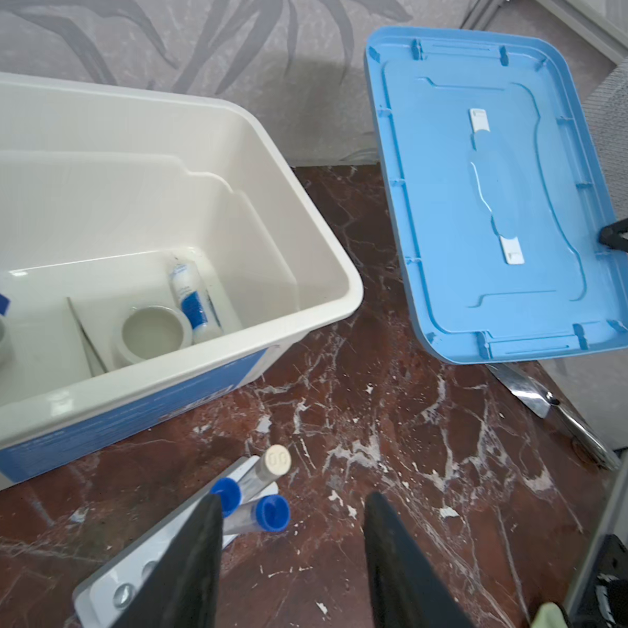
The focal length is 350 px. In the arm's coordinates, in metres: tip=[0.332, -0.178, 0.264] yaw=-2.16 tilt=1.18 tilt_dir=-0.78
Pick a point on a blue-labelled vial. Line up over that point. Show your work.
Blue-labelled vial: pixel (193, 301)
Going straight down, the gripper lands at: (160, 581)
Offset right in the picture ≈ -0.020 m, ignoring height (the point only appears right of the landing spot because of the viewpoint)
Offset up in the picture ≈ 0.226 m
Picture right, in the arm's axes = (cos(yaw), sin(yaw)) = (cos(-2.16), sin(-2.16)) = (-0.556, -0.831)
Picture up, in the arm's axes = (-sin(yaw), cos(yaw)) = (0.831, -0.556)
Move = offset right × picture right + offset up × picture up = -0.020 × (-0.556, -0.831) + 0.226 × (0.831, -0.556) = (0.199, -0.109) m
Goal = tip + move = (0.332, -0.178) + (0.199, -0.109) = (0.531, -0.287) m
Distance to move = √(0.199² + (-0.109)²) = 0.227 m
Lined up to begin with (within 0.02 m)? 0.227 ≥ 0.02, so no
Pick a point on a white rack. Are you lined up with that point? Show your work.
White rack: pixel (142, 560)
Going straight down, the gripper lands at: (160, 581)
Offset right in the picture ≈ -0.020 m
Offset up in the picture ≈ 0.008 m
Picture right, in the arm's axes = (cos(yaw), sin(yaw)) = (cos(-2.16), sin(-2.16)) = (-0.556, -0.831)
Picture up, in the arm's axes = (-sin(yaw), cos(yaw)) = (0.831, -0.556)
Move = offset right × picture right + offset up × picture up = -0.020 × (-0.556, -0.831) + 0.008 × (0.831, -0.556) = (0.018, 0.012) m
Goal = tip + move = (0.332, -0.178) + (0.018, 0.012) = (0.350, -0.166) m
Distance to move = √(0.018² + 0.012²) = 0.022 m
Lined up (within 0.02 m)? 0.022 ≥ 0.02, so no
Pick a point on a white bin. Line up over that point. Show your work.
White bin: pixel (255, 189)
Going straight down, the gripper lands at: (160, 581)
Offset right in the picture ≈ 0.009 m
Offset up in the picture ≈ 0.294 m
Picture right, in the arm's axes = (cos(yaw), sin(yaw)) = (cos(-2.16), sin(-2.16)) = (-0.556, -0.831)
Picture up, in the arm's axes = (-sin(yaw), cos(yaw)) = (0.831, -0.556)
Move = offset right × picture right + offset up × picture up = 0.009 × (-0.556, -0.831) + 0.294 × (0.831, -0.556) = (0.239, -0.171) m
Goal = tip + move = (0.332, -0.178) + (0.239, -0.171) = (0.571, -0.349) m
Distance to move = √(0.239² + (-0.171)²) = 0.294 m
Lined up to begin with (within 0.02 m)? 0.294 ≥ 0.02, so no
